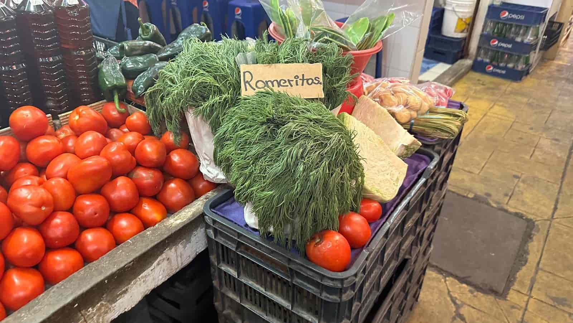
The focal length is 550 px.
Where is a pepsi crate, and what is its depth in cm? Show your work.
Pixel: (500, 70)
Opposite edges: (472, 66), (526, 74)
Size in pixels = √((526 − 472)² + (74 − 66)²) = 55 px
Physical size ≈ 30.8 cm
Depth = focal length × physical size ÷ size in pixels = 550 × 30.8 ÷ 55 = 308.0 cm
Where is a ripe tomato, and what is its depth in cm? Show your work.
Pixel: (31, 203)
Opposite edges: (8, 197), (53, 210)
Size in pixels = √((53 − 8)² + (210 − 197)²) = 47 px
Physical size ≈ 7.6 cm
Depth = focal length × physical size ÷ size in pixels = 550 × 7.6 ÷ 47 = 88.9 cm
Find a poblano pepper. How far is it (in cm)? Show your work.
Pixel: (112, 82)
Opposite edges: (106, 57), (120, 112)
Size in pixels = √((120 − 106)² + (112 − 57)²) = 57 px
Physical size ≈ 12.7 cm
Depth = focal length × physical size ÷ size in pixels = 550 × 12.7 ÷ 57 = 122.5 cm
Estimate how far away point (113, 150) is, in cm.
100.9
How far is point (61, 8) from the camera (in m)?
1.147
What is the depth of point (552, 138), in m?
2.331
